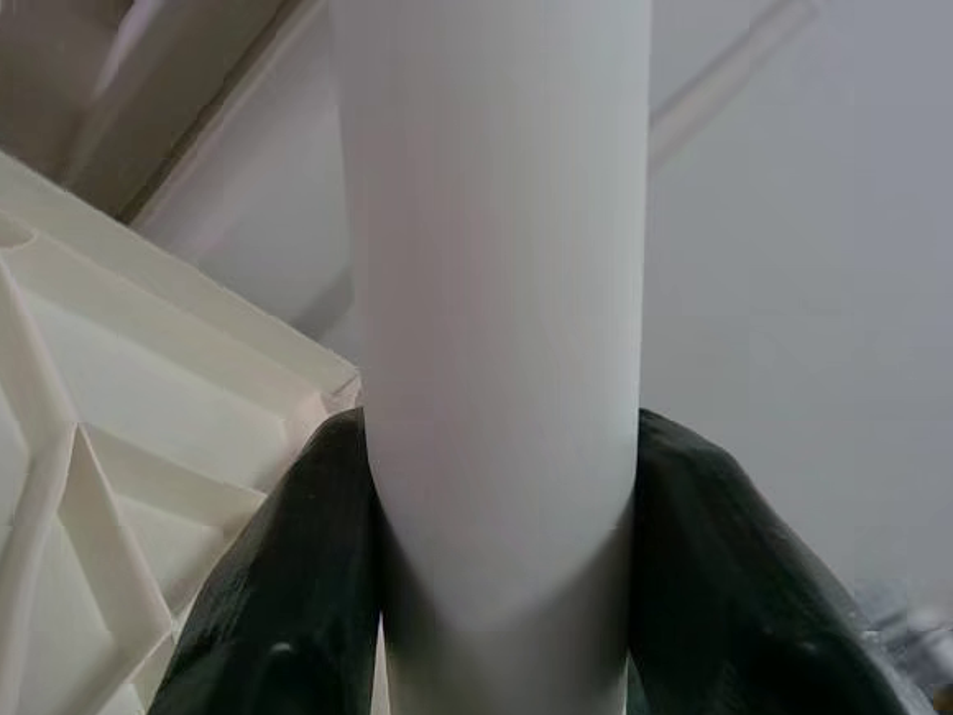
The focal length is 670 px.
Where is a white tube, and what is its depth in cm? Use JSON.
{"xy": [497, 114], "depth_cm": 5.9}
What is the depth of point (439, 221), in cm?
6.2
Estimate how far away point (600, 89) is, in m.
0.062
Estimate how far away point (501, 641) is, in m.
0.069
